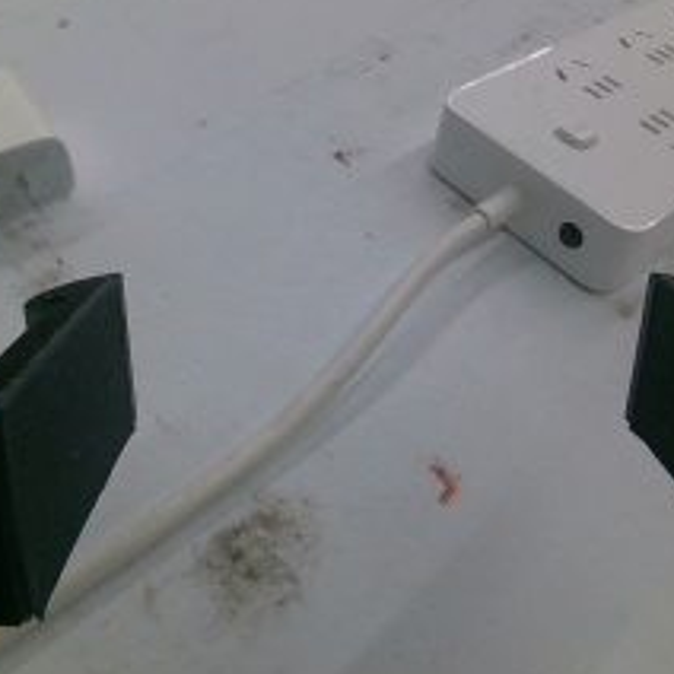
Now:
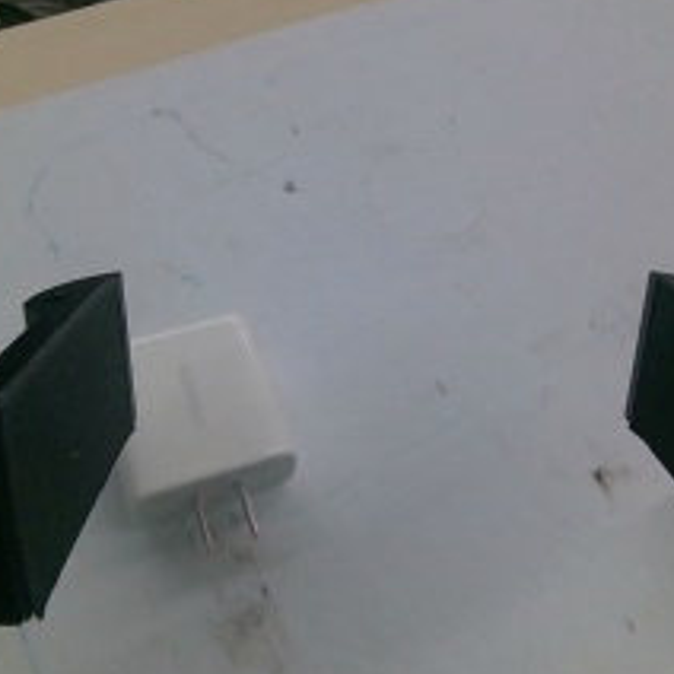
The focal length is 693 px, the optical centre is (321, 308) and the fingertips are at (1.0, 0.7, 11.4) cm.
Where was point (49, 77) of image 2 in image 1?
out of view
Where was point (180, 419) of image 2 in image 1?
out of view
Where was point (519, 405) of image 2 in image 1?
[270, 124]
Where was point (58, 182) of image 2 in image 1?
out of view
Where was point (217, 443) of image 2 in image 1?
out of view
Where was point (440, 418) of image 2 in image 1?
[202, 140]
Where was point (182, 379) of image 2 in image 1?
out of view
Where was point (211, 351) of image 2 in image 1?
out of view
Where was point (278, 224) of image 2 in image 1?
[54, 46]
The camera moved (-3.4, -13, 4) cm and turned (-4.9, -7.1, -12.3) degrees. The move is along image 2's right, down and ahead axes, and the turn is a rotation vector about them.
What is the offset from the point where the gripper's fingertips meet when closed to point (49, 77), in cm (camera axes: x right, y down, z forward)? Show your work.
Same point in image 1: out of view, so can't triangulate
Depth by eye ≈ 30.4 cm
Right of the camera = (x - centre x) × depth / focal length = (49 - 321) × 30.4 / 693 = -11.9 cm
Down from the camera = (y - centre y) × depth / focal length = (77 - 308) × 30.4 / 693 = -10.1 cm
From the fingertips = (right, down, depth) - fingertips = (-11.9, -10.1, 30.4) - (1.0, 0.7, 11.4) = (-12.9, -10.8, 19.0) cm
Between the fingers? no
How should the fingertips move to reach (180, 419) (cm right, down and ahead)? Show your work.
Same point in image 1: out of view, so can't triangulate
Depth by eye ≈ 19.0 cm
Right of the camera = (x - centre x) × depth / focal length = (180 - 321) × 19.0 / 693 = -3.9 cm
Down from the camera = (y - centre y) × depth / focal length = (419 - 308) × 19.0 / 693 = 3.0 cm
From the fingertips = (right, down, depth) - fingertips = (-3.9, 3.0, 19.0) - (1.0, 0.7, 11.4) = (-4.9, 2.3, 7.6) cm
Between the fingers? no
